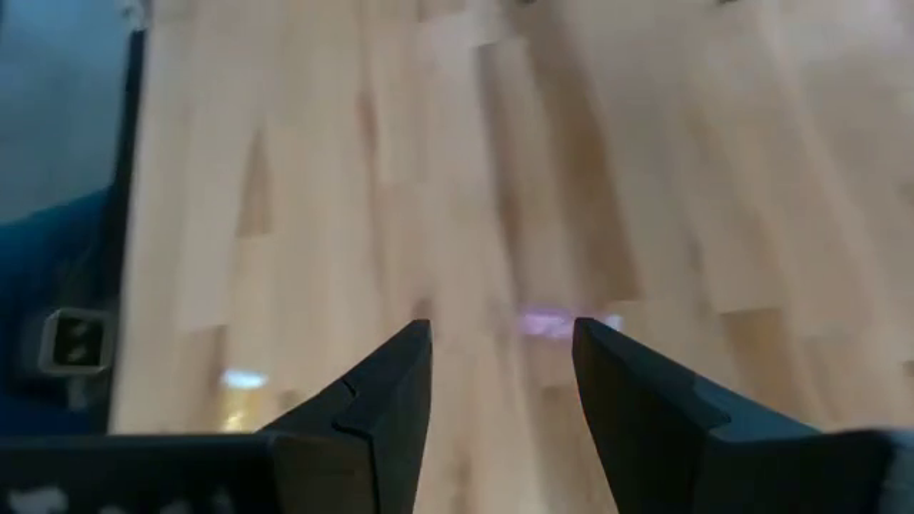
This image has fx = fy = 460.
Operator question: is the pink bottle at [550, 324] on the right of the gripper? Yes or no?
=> yes
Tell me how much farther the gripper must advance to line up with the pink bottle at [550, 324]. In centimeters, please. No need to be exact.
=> 18 cm in the pointing direction.
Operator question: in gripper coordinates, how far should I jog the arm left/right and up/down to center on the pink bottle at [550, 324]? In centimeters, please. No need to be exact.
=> Shift 5 cm right and 10 cm down.
